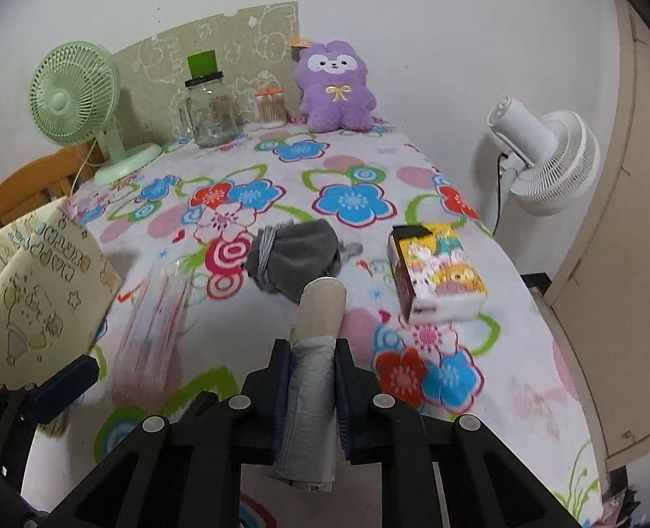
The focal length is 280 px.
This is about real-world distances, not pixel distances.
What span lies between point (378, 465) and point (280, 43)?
2.197 ft

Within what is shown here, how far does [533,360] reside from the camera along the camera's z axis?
13.6 centimetres

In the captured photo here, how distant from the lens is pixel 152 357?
153 mm

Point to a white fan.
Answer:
(544, 157)

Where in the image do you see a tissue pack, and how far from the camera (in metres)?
(439, 280), 0.159 metres

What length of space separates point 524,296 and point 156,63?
2.475 feet

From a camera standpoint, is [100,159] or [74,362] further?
[100,159]

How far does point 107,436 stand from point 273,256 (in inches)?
6.33

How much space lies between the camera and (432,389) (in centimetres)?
13.4

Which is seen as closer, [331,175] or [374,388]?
[374,388]

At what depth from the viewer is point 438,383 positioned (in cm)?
13.6

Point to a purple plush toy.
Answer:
(335, 88)

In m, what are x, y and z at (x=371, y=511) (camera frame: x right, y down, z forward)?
(0.023, 0.111, 0.089)

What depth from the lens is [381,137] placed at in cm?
42.6

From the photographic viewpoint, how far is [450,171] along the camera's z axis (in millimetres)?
682

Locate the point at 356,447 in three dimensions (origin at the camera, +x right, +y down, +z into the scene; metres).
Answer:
(0.009, 0.048, 0.063)

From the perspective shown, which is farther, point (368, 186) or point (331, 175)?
point (331, 175)

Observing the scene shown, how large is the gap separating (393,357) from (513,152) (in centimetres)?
59.7

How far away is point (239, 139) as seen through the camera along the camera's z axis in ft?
1.54

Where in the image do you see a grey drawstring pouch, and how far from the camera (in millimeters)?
(298, 261), 165 millimeters

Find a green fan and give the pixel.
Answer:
(79,102)

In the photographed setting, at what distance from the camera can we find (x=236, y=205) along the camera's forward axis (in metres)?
0.28
